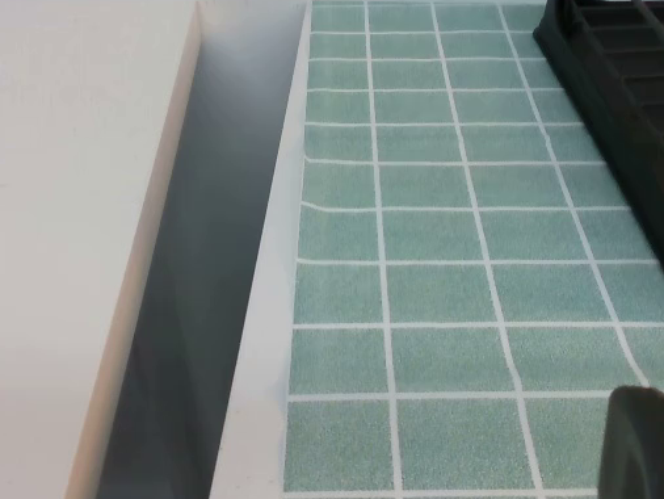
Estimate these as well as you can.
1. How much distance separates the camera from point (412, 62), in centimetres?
about 54.5 centimetres
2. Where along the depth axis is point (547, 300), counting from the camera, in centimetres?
about 36.4 centimetres
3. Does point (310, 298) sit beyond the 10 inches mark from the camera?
yes
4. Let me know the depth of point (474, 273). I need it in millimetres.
about 377 millimetres
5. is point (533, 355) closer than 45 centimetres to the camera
yes
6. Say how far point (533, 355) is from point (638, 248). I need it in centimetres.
about 9.6 centimetres
